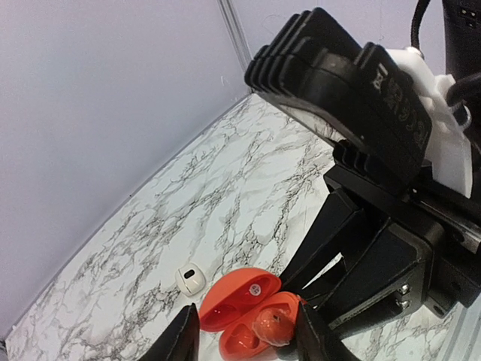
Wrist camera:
- Give the straight-line distance between the red hinged charging case at (248, 291) and the tool tip. Measure in mm. A rough figure will do. Tell me briefly.
- 15mm, roughly.
